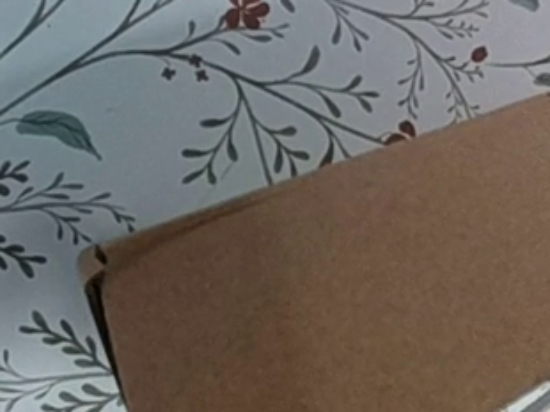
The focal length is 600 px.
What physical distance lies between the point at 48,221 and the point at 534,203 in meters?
0.135

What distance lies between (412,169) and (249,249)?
0.113 ft

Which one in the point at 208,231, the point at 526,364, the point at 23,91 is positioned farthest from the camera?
the point at 23,91

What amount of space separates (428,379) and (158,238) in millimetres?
49

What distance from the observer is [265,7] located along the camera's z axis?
19.1 cm

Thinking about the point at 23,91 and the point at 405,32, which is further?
the point at 405,32

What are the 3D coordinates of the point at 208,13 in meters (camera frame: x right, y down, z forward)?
(-0.020, -0.061, 0.186)

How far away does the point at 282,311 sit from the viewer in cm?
8.5

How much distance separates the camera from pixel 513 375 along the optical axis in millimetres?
74

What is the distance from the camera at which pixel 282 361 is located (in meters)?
0.079

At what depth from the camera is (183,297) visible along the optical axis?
89mm

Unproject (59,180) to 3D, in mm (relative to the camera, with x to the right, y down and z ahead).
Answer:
(-65, -7, 174)

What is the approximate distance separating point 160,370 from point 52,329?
0.360 feet

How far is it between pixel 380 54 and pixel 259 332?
14.6 centimetres

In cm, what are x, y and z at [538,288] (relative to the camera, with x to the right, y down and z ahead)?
(3.9, 1.3, 8.4)

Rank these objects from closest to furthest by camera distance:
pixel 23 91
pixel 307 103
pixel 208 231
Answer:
pixel 208 231, pixel 23 91, pixel 307 103

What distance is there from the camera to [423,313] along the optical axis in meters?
0.083

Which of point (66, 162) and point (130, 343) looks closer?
point (130, 343)

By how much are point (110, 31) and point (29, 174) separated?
5.1cm

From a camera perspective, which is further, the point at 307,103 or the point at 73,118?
the point at 307,103

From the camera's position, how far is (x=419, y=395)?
0.240 feet

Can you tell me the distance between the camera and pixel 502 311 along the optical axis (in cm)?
8.2

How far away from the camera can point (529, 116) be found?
120mm
